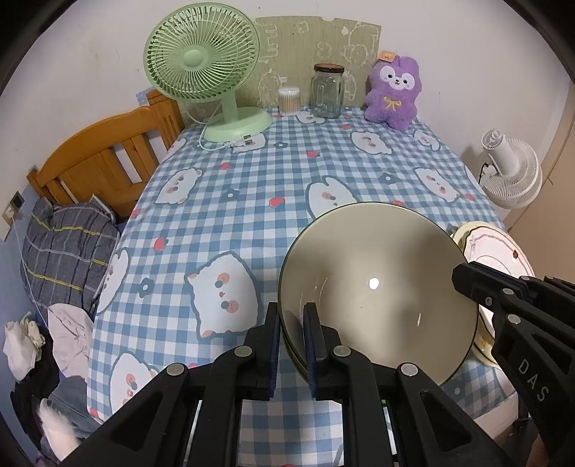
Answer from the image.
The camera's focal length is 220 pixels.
Depth of point <437, 371> from the viewer? 9.3 centimetres.
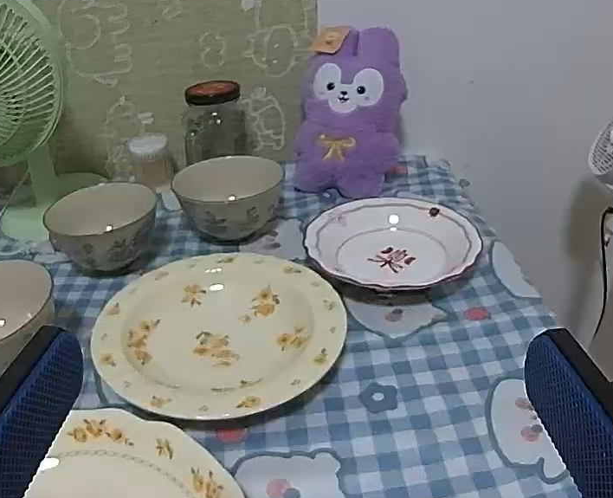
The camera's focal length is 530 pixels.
Depth of point <248, 482> from the viewer? 32.9 centimetres.
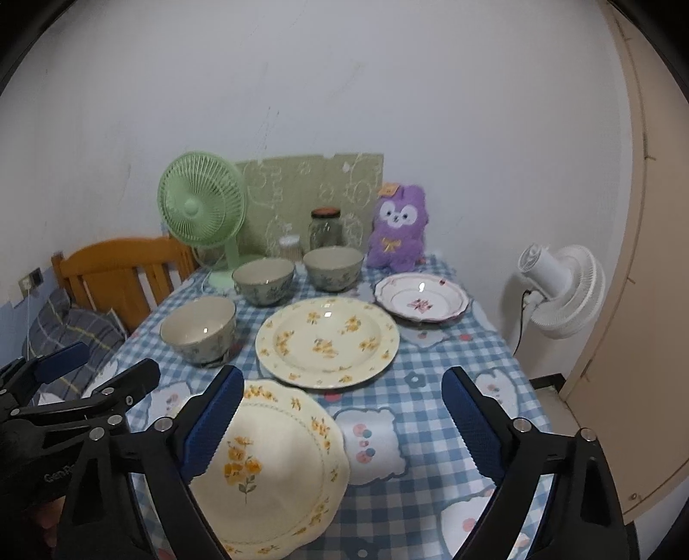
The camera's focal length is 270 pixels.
Depth of point <176, 97> from the viewer? 48.9 centimetres.
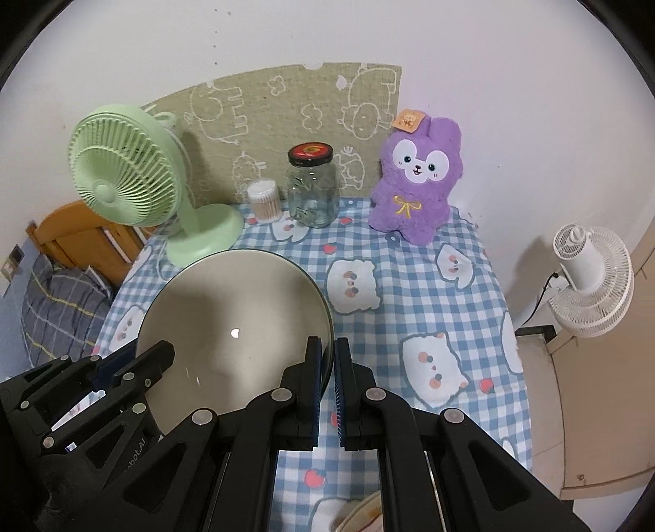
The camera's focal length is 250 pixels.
Depth of point <406, 303> from the viewer? 34.8 centimetres.
